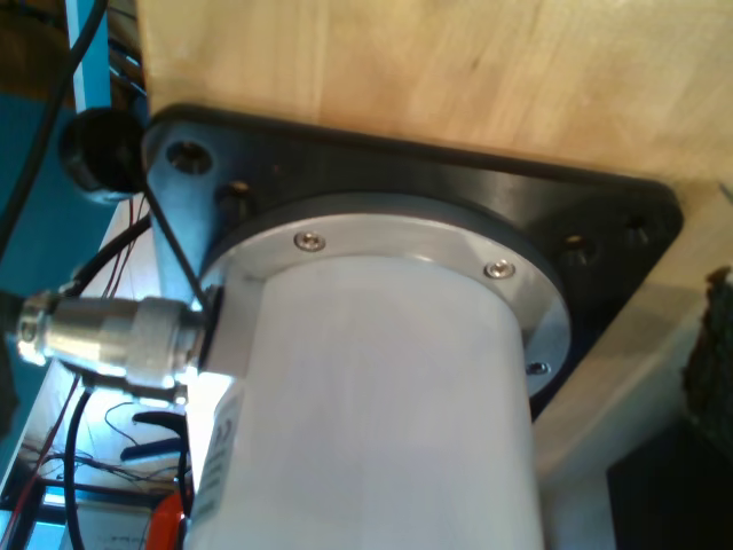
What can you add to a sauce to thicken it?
Cornstarch mixed with cold water

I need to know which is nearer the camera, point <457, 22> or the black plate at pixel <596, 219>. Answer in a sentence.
Point <457, 22> is nearer the lens.

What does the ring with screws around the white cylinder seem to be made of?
Silvery metal

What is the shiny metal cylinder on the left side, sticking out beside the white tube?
It looks like a metal cable connector plugged into the side of the base.

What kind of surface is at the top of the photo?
It is a light-coloured wooden surface, like a tabletop or workbench.

